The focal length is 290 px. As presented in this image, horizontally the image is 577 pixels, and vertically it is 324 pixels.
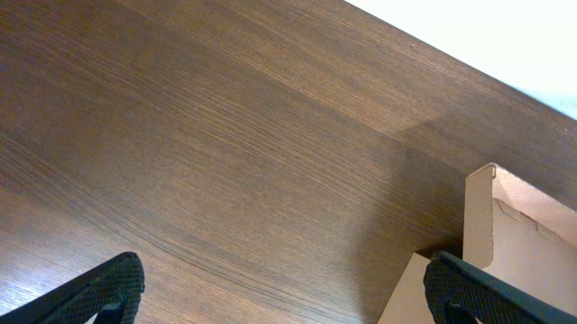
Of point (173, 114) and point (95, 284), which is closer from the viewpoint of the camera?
point (95, 284)

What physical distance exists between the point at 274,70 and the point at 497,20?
27.4 cm

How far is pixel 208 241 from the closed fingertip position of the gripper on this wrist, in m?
0.313

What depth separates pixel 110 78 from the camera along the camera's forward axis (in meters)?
0.382

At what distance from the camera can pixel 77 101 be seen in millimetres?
375

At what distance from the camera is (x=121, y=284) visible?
0.083 meters

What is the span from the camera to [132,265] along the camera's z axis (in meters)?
0.089

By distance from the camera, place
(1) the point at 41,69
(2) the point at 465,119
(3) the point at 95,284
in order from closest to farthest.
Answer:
(3) the point at 95,284 → (1) the point at 41,69 → (2) the point at 465,119

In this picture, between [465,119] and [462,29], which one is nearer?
[462,29]

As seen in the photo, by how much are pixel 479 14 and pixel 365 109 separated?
0.556ft

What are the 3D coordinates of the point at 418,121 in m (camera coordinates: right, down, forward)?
(0.187, -0.061, 0.422)

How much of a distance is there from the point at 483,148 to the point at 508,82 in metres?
0.104

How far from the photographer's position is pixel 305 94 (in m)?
0.406

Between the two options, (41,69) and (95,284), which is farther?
(41,69)

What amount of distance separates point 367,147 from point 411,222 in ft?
0.407

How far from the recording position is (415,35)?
0.424 m

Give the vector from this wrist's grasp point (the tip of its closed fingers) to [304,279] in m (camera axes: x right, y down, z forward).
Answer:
(0.021, 0.123, 0.297)

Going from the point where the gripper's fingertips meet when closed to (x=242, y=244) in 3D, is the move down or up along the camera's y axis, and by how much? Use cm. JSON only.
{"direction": "down", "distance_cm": 7.4}

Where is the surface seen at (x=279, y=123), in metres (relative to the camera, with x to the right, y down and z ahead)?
(-0.014, -0.054, 0.400)

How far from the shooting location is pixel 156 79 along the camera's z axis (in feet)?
1.271

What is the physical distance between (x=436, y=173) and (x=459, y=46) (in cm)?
18.1

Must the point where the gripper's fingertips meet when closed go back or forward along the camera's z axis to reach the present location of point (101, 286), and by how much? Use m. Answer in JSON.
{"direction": "back", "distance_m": 0.021}

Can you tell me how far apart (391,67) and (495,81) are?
164mm

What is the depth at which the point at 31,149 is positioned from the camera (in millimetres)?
366

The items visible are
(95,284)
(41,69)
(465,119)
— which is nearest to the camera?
(95,284)

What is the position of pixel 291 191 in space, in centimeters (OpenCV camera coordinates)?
(0.3, 3.8, 39.7)

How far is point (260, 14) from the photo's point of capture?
40.6cm
